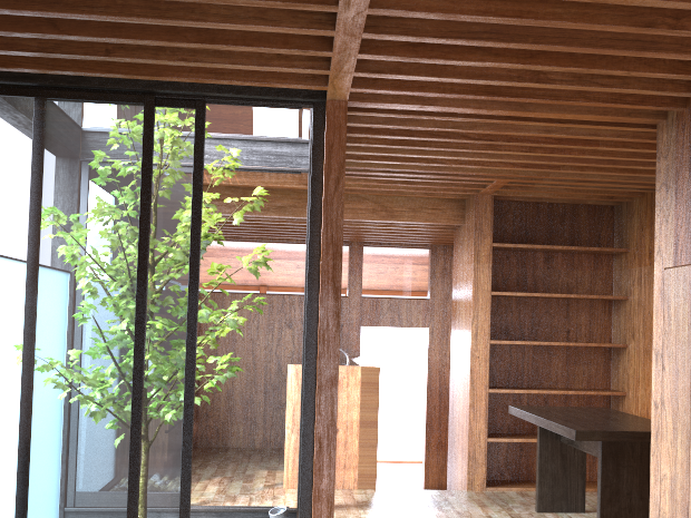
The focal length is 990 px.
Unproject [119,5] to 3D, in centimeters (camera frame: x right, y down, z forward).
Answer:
(-79, -89, 357)

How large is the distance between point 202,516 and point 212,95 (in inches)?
123

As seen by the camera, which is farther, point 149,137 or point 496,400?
point 496,400

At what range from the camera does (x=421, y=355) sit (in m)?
12.3

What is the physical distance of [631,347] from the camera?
755 cm

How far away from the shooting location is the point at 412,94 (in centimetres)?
449

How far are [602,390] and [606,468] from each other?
2.59 m

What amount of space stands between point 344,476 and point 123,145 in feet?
12.1

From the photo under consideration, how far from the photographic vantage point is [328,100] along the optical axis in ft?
15.4

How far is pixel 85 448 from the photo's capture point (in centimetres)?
456

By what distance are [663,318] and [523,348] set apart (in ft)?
10.9

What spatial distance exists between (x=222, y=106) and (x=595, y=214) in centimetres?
324

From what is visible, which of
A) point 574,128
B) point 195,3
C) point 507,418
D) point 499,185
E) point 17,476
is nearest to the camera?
point 195,3

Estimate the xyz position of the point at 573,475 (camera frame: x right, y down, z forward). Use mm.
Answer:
(1563, 1485, 6647)

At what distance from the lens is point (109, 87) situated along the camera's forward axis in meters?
4.65

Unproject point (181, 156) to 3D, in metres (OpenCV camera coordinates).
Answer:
(-0.76, -0.48, 4.72)

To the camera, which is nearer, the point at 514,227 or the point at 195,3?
the point at 195,3

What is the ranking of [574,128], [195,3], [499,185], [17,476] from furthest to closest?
[499,185] → [574,128] → [17,476] → [195,3]

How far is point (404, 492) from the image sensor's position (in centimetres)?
735

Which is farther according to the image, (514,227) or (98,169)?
(514,227)

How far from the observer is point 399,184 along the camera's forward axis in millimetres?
7304

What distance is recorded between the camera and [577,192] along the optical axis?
7367mm

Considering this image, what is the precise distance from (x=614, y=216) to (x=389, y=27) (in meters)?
4.96
